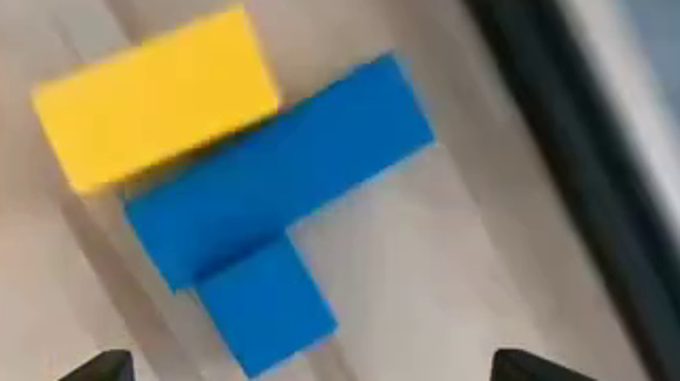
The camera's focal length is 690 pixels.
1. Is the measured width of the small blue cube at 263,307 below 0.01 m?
no
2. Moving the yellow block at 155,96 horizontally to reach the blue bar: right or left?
right
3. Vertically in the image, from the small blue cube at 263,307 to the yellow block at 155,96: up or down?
up
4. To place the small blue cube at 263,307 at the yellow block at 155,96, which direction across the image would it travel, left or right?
left
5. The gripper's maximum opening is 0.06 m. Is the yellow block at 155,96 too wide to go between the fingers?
no
